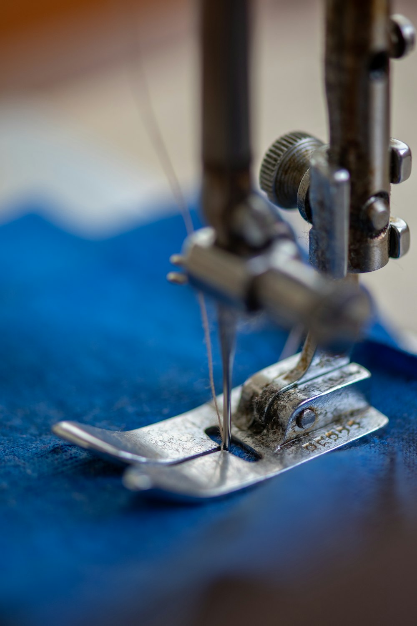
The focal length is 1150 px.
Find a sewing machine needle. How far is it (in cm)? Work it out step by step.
Pixel: (227, 366)
Opposite edges: (227, 309), (227, 449)
Apparent size = 449 - 309 = 140 px
Real size ~ 1.5 cm
Distance = focal length * real size / apparent size = 1150 * 1.5 / 140 = 12.3 cm
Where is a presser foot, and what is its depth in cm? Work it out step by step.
Pixel: (255, 431)
Opposite edges: (60, 436), (368, 401)
Apparent size = sqrt((368 - 60)**2 + (436 - 401)**2) = 310 px
Real size ~ 3.6 cm
Distance = focal length * real size / apparent size = 1150 * 3.6 / 310 = 13.4 cm
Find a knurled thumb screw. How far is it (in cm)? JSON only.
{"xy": [289, 171], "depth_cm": 12.9}
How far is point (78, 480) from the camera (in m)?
0.127
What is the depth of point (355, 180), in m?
0.120
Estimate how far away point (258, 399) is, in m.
0.135
